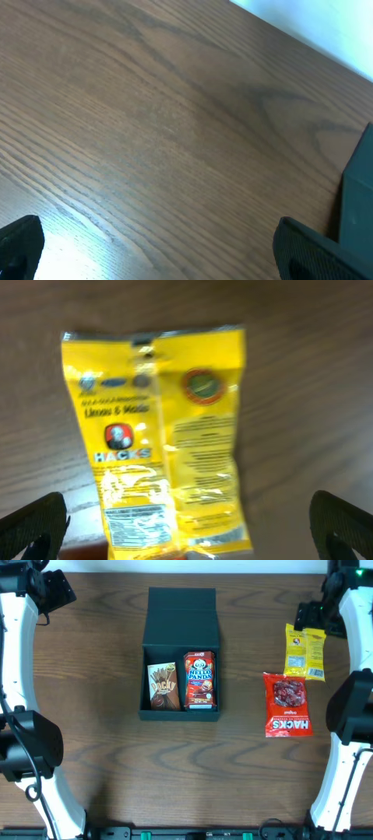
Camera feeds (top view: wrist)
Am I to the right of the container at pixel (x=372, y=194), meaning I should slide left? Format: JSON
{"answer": false}

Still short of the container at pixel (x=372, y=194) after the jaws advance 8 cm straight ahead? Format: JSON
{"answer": true}

